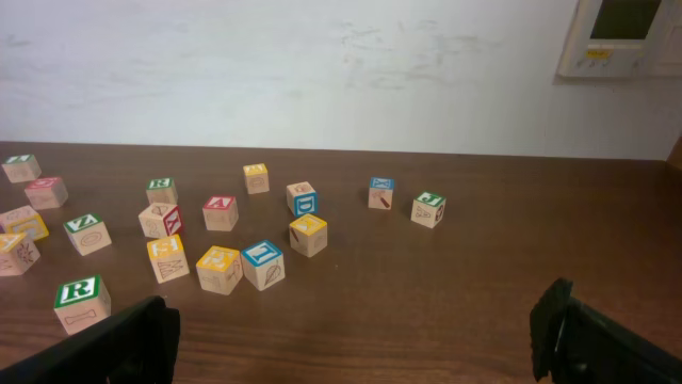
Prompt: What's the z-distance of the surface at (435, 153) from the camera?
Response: 63.8 cm

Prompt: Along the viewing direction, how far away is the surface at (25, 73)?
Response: 58.2 cm

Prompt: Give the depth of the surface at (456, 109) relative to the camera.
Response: 60.0 cm

